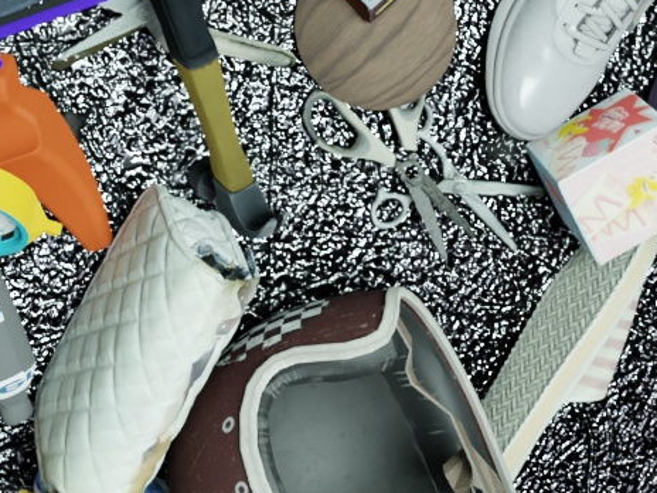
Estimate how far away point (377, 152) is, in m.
0.940
